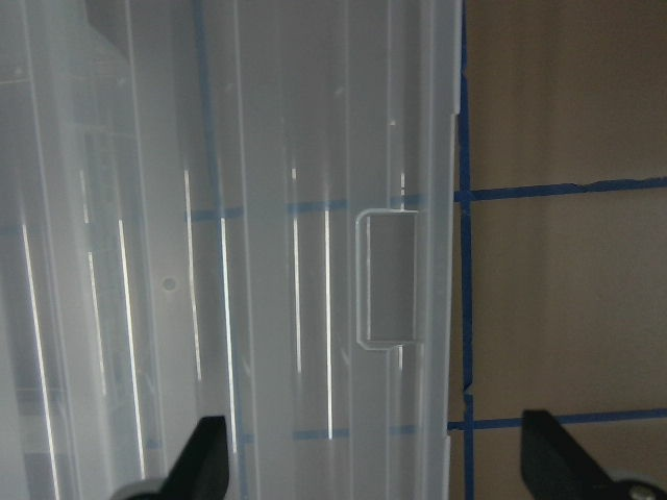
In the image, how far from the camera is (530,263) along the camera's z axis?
1.513 ft

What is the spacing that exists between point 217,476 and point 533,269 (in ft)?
1.309

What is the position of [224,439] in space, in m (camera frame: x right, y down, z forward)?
(-0.033, 0.056, 0.144)

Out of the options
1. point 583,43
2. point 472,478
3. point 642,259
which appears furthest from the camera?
point 472,478

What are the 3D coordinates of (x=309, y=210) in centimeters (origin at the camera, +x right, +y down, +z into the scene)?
(-2.4, -3.9, 45.9)

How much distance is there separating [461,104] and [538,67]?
74 mm

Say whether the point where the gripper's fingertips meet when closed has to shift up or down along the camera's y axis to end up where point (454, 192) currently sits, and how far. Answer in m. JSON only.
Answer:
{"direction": "up", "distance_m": 0.113}

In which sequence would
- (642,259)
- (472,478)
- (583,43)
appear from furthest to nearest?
1. (472,478)
2. (642,259)
3. (583,43)

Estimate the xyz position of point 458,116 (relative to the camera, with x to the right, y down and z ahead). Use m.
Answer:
(0.112, -0.123, 0.439)

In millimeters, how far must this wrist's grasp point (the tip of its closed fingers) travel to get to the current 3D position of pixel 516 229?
345

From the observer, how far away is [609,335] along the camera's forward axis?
471 mm

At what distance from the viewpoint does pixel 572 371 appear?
479 mm

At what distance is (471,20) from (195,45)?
247mm

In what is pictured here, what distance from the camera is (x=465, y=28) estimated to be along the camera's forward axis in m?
0.428

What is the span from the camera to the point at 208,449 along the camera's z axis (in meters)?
0.126

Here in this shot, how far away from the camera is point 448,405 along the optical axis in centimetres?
48.1

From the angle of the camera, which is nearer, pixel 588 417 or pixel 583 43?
pixel 583 43

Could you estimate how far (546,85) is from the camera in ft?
1.421

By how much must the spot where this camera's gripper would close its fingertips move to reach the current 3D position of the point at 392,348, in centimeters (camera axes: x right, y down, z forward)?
(4.5, 3.8, 32.0)

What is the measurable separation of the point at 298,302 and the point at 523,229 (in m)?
0.226

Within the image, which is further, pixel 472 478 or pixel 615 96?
pixel 472 478

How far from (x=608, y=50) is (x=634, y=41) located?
0.078ft

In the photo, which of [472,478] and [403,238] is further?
[472,478]

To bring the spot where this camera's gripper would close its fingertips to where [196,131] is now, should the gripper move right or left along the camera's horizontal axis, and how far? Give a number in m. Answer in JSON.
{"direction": "left", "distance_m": 0.140}

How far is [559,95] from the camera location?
17.09 inches

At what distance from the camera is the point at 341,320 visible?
1.564 ft

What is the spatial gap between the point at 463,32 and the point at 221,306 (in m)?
0.339
